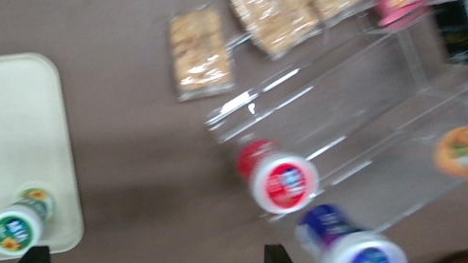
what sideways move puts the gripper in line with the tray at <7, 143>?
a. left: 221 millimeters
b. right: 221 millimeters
a.
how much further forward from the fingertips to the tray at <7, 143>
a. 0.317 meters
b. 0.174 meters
a.
